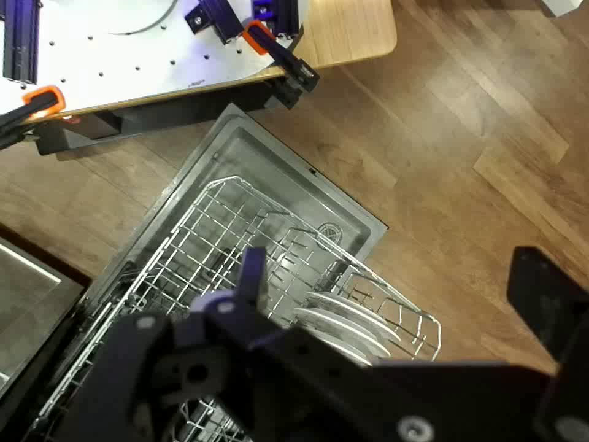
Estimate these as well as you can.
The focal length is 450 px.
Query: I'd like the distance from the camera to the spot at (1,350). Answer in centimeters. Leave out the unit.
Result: 73.3
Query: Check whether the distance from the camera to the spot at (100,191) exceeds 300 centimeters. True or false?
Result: False
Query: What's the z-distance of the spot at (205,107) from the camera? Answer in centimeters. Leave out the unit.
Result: 134.8
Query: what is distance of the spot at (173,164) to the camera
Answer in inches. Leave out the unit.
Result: 55.1
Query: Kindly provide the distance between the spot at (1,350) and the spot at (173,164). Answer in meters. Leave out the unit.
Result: 0.773
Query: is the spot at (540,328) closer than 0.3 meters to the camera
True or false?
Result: True
